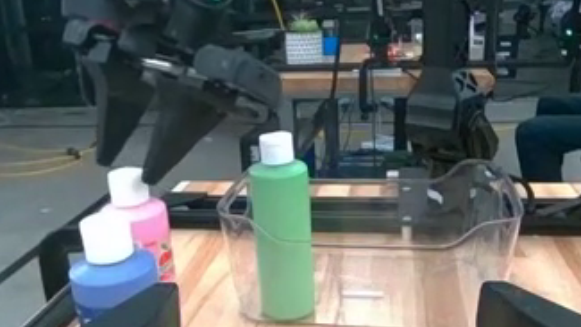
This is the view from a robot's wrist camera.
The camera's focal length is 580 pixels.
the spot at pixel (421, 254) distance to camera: 18 in.
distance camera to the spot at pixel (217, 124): 16 in.
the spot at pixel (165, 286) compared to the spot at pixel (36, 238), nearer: The spot at pixel (165, 286).
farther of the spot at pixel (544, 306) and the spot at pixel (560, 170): The spot at pixel (560, 170).
